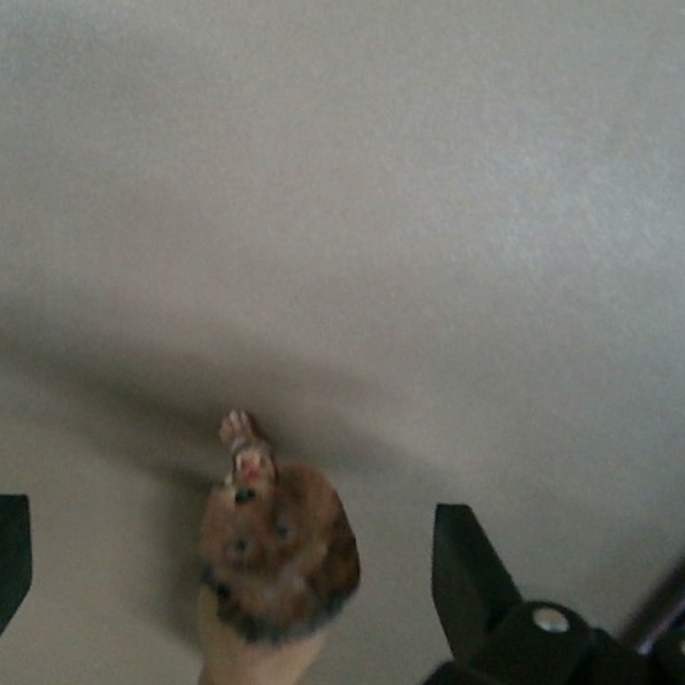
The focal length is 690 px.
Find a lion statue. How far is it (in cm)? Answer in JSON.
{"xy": [277, 547], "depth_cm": 12.8}
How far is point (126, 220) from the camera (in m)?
0.179
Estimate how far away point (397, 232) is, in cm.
18.0
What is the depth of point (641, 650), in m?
0.202
